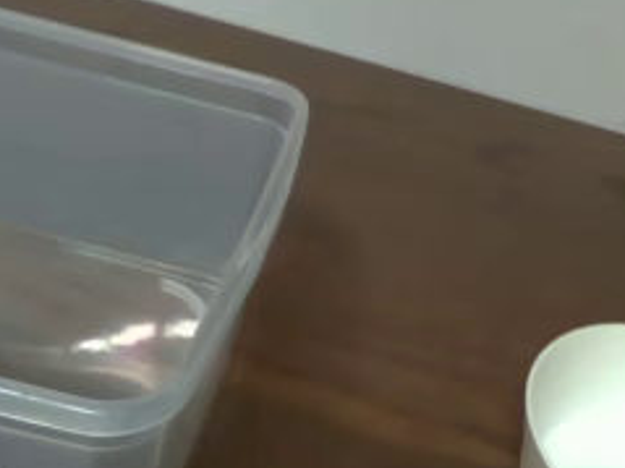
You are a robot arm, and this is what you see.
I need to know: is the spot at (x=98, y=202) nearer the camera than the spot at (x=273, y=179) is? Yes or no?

no

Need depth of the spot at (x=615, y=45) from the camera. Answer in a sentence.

From the lens, the spot at (x=615, y=45) is about 0.55 meters away.

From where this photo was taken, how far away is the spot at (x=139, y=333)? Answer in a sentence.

From the lens, the spot at (x=139, y=333) is about 0.35 meters away.

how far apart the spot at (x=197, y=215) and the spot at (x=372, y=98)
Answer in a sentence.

The spot at (x=372, y=98) lies at a distance from the spot at (x=197, y=215) of about 0.23 meters.

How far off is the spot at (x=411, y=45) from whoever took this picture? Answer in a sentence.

The distance between the lens and the spot at (x=411, y=45) is 0.59 meters.

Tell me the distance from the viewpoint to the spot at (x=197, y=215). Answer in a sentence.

Measured from the camera, the spot at (x=197, y=215) is 0.37 meters away.

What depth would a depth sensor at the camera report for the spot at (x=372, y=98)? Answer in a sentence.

Along the camera's viewing axis, the spot at (x=372, y=98) is 0.56 meters out.

